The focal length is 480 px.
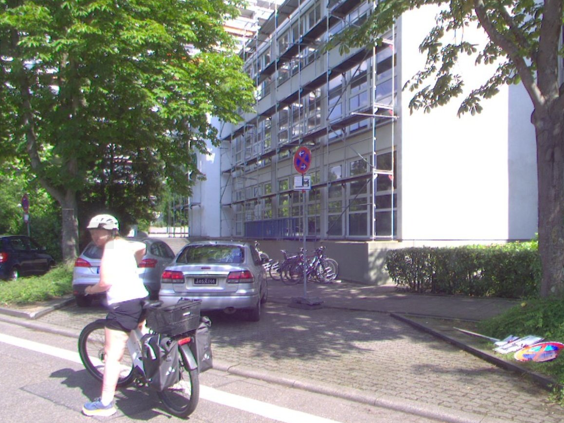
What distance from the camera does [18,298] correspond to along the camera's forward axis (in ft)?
36.1

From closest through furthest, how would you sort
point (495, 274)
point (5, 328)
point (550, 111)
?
point (550, 111) → point (5, 328) → point (495, 274)

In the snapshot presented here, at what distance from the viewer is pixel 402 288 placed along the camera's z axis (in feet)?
44.0

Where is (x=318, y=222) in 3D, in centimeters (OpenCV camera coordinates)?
(164, 47, 2112)

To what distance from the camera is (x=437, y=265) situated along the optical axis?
11.5 m

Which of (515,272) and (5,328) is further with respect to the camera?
(515,272)

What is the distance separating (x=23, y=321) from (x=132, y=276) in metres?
5.90

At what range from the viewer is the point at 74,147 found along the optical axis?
13.9m

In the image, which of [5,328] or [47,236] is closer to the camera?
[5,328]

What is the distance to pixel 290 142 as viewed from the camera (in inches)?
930

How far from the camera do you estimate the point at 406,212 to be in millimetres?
14779

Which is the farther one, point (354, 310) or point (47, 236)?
point (47, 236)

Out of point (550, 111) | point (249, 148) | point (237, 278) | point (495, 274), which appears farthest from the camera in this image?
point (249, 148)

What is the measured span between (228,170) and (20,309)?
2200cm

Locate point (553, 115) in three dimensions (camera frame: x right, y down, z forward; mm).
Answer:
(3727, -1283, 6174)

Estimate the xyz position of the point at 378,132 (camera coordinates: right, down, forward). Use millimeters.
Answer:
(3305, -2604, 16193)

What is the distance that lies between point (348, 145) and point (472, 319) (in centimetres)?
891

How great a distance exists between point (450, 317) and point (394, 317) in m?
1.08

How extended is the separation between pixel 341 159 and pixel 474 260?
8196mm

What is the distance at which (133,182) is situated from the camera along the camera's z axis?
21.6m

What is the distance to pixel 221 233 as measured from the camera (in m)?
31.4

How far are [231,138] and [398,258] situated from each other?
20.8 meters

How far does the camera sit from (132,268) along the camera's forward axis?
4485 mm
